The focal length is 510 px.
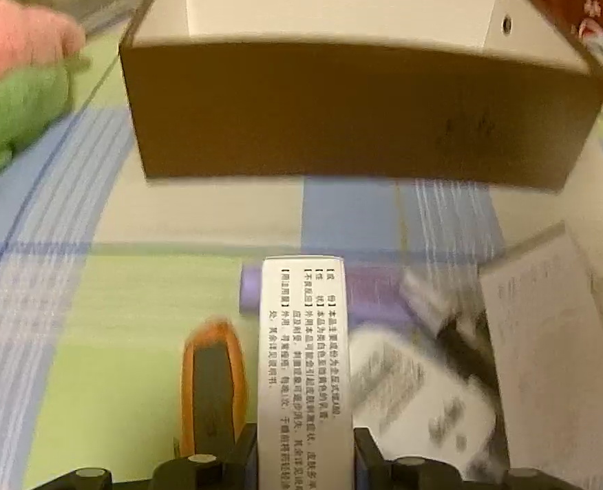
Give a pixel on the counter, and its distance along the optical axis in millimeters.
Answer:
(61,303), 306 millimeters

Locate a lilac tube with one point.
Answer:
(363,295)

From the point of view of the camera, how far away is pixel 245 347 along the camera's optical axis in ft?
0.955

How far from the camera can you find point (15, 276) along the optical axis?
1.046 ft

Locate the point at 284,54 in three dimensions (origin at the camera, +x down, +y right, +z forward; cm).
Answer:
(-11.9, -1.1, 30.4)

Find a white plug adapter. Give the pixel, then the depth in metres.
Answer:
(419, 392), 0.237 metres

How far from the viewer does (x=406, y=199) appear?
1.242ft

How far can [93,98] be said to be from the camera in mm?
464

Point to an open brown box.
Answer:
(358, 129)

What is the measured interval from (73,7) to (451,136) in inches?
18.05

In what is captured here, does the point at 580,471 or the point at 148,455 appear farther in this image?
the point at 148,455

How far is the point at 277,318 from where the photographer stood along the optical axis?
0.144 meters

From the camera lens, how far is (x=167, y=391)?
26.8cm

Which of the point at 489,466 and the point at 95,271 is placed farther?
the point at 95,271

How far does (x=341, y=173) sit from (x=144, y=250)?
0.154 metres

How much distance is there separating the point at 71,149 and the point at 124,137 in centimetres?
4.8

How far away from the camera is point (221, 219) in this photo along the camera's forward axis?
358 millimetres

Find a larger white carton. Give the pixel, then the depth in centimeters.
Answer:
[557, 357], 21.3 centimeters

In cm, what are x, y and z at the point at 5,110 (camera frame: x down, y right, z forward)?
(-11.4, -23.2, 34.9)

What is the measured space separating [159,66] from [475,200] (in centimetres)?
24.9

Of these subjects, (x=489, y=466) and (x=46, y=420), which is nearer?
(x=489, y=466)

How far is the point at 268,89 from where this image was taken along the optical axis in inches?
12.76
